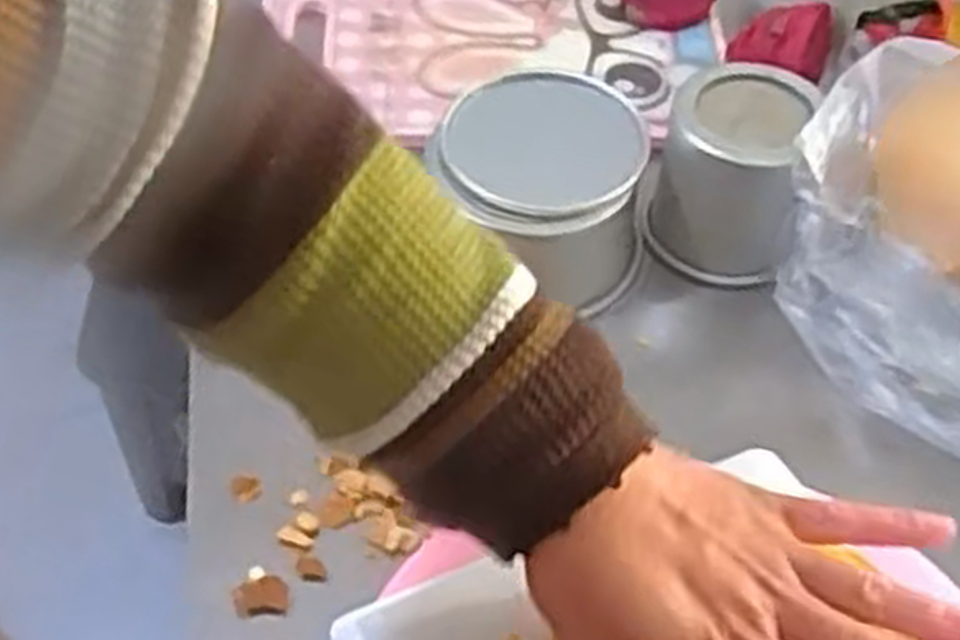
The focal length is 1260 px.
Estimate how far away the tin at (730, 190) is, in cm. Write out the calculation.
Edge pixels: (748, 64), (707, 288)
Actual size ≈ 14.9 cm
Size in the image = √((748 - 707)² + (288 - 64)²) = 228 px
Distance = focal length · actual size / size in the image = 1260 · 14.9 / 228 = 82.3 cm
